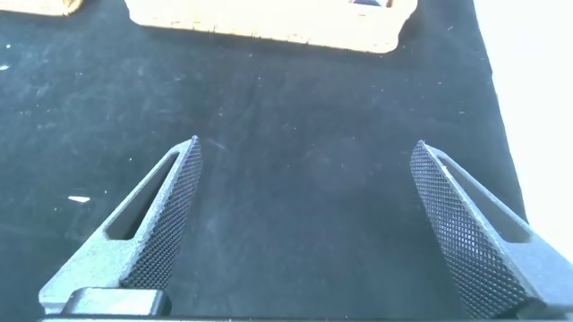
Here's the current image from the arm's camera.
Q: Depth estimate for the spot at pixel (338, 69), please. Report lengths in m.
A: 0.40m or so.
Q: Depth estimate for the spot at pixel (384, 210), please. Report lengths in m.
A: 0.32m or so.
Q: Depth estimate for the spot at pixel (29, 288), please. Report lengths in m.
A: 0.27m or so.
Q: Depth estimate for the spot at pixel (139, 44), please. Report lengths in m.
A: 0.41m or so.
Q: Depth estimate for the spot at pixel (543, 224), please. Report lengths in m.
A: 0.31m or so.
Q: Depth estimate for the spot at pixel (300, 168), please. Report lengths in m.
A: 0.34m or so.
